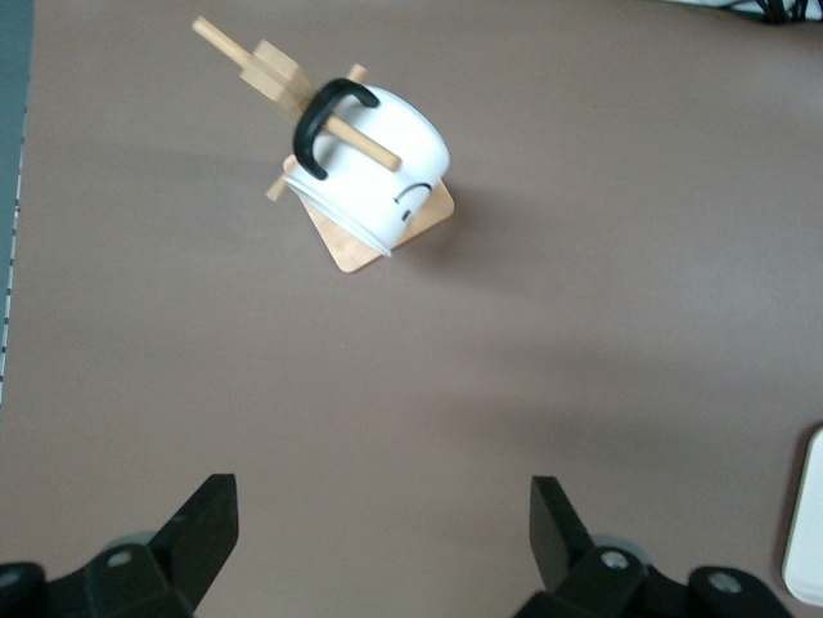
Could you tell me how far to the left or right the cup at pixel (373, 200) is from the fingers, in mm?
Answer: left 18 millimetres
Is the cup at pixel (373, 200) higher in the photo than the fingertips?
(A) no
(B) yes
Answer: B
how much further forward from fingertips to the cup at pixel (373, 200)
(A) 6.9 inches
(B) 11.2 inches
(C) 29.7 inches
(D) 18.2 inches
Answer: A
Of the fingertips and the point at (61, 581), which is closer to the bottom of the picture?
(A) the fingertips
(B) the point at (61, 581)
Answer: B
